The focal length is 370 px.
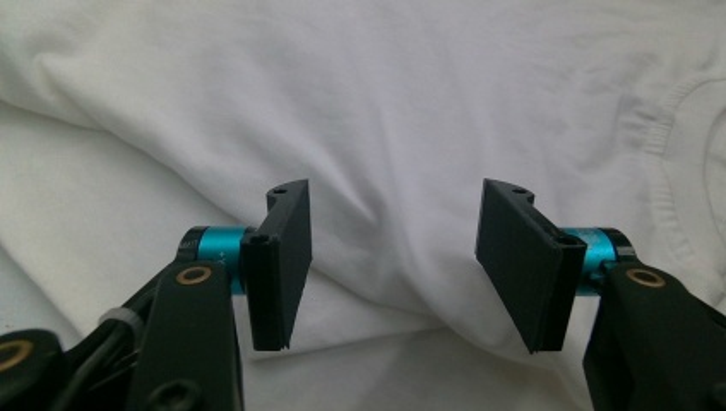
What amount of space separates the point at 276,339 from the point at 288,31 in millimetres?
181

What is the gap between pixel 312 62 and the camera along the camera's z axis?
0.636 feet

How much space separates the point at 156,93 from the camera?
16.3cm

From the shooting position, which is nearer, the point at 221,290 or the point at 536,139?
the point at 221,290

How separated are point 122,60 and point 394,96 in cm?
13.0

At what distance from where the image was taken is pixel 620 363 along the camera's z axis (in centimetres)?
6.7

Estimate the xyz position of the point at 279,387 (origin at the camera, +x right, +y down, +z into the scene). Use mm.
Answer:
(-24, 52, 105)

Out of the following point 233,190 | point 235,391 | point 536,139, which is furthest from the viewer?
point 536,139

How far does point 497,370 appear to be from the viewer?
0.392ft

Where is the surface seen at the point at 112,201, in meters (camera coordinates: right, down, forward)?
(-0.089, -0.002, 0.131)

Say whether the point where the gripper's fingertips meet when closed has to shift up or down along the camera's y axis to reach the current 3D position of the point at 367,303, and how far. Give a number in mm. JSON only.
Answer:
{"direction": "down", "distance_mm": 25}

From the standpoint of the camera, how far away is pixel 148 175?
139 millimetres

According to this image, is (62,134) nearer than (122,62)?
Yes

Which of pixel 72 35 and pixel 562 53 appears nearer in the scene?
pixel 72 35

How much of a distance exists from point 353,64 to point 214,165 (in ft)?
0.333

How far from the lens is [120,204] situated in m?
0.130

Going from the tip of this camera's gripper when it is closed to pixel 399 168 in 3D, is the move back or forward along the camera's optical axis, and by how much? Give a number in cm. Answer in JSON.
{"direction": "forward", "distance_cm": 4.4}

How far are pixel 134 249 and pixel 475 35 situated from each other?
222 mm

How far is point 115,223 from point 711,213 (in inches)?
9.89

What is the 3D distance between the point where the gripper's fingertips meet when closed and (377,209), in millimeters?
21

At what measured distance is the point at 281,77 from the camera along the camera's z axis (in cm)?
18.2

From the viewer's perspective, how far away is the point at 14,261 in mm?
115

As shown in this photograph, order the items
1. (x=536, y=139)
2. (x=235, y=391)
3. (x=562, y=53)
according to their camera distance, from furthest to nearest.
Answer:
(x=562, y=53) > (x=536, y=139) > (x=235, y=391)

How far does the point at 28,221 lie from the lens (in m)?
0.122

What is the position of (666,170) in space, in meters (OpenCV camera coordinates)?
(0.152, -0.018, 0.185)

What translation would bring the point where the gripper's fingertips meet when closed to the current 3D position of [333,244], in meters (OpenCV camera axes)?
(-0.019, 0.005, 0.008)

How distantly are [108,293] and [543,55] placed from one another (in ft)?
0.837
